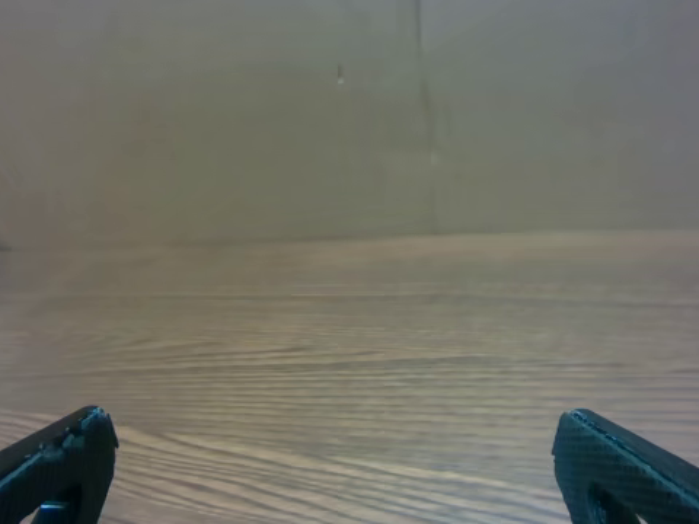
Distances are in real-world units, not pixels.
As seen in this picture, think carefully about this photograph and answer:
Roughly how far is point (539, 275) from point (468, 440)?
23.8 centimetres

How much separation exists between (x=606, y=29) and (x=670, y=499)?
543 millimetres

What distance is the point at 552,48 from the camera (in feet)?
1.653

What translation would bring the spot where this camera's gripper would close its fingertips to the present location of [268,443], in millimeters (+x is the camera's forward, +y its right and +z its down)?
(254, -57, 100)

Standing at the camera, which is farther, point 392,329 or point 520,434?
point 392,329

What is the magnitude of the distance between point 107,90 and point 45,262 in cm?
33.5

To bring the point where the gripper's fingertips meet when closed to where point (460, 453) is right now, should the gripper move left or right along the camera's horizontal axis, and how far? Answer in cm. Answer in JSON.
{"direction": "right", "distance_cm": 7.7}

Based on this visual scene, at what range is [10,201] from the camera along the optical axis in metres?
0.831

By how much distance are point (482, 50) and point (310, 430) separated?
0.434m

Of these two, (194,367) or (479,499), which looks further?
(194,367)

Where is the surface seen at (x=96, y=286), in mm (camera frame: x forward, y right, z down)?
(668, -366, 35)

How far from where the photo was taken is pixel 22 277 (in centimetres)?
75.1

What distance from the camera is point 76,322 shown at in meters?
0.574

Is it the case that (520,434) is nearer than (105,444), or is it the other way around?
(105,444)

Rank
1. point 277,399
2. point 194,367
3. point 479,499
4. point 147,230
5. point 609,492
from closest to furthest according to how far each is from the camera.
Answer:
point 609,492
point 479,499
point 277,399
point 194,367
point 147,230

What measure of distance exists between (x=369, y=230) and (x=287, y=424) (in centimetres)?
35.3

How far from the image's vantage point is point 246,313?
1.732 feet

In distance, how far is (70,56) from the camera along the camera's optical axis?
0.652 meters

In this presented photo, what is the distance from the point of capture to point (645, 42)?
0.482 meters

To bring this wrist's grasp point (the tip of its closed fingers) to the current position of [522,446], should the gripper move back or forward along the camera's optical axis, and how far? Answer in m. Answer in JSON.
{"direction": "forward", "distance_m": 0.217}

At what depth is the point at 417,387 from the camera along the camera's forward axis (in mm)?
378

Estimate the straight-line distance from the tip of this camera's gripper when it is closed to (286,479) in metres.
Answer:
0.251

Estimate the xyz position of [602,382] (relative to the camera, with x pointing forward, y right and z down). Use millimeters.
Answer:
(352, 186, 88)

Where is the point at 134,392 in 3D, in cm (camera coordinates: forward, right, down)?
(42.9, -19.9, 12.1)

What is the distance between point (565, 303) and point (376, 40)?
13.94 inches

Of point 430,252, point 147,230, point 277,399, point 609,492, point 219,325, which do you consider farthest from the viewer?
point 147,230

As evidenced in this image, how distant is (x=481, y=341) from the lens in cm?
41.7
